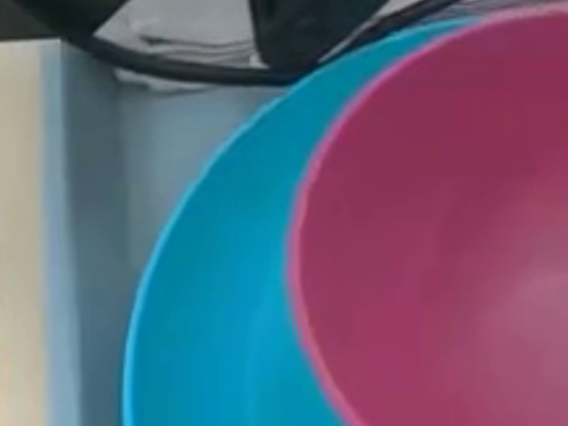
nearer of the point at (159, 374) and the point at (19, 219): The point at (159, 374)
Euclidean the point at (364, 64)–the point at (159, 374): 120 mm
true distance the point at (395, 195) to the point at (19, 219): 158 mm
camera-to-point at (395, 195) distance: 234 mm
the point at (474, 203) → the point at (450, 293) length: 27 mm
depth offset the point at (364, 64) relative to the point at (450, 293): 42 mm
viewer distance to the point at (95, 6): 250 mm
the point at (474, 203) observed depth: 245 mm
